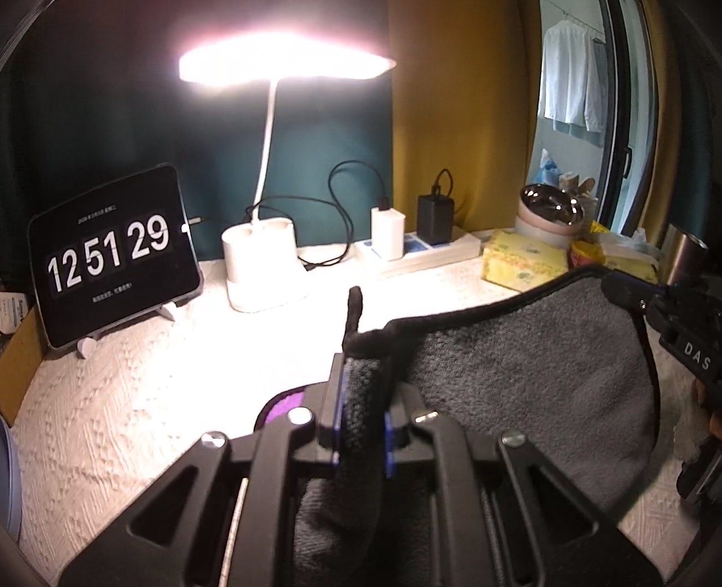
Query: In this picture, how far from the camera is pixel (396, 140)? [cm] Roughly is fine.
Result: 37 cm
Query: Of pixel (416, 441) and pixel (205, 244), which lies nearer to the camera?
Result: Pixel (416, 441)
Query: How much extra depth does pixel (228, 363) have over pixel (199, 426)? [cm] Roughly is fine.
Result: 6 cm
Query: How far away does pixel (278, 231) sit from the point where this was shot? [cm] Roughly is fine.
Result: 33 cm
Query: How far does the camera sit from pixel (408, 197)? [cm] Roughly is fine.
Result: 43 cm
